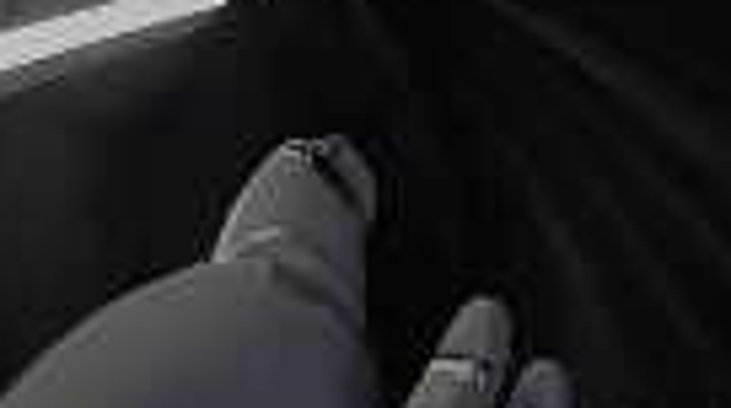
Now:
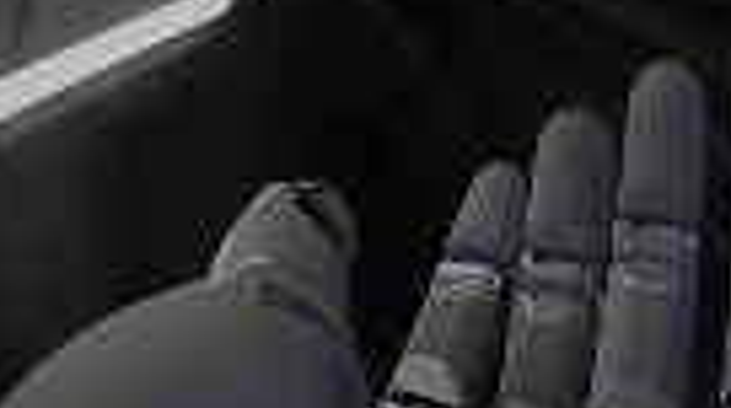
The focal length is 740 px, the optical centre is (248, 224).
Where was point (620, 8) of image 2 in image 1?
[599, 61]
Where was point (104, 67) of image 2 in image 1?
[99, 40]
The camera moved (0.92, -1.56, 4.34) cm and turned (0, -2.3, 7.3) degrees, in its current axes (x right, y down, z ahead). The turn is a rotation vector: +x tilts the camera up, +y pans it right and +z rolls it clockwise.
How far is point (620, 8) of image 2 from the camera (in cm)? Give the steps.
Same point in image 1: (599, 61)
Lens distortion: too large to triangulate
Depth by eye ≈ 108.4 cm
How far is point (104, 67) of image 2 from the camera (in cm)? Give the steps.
Same point in image 1: (99, 40)
Lens distortion: too large to triangulate
Depth by eye ≈ 198.6 cm
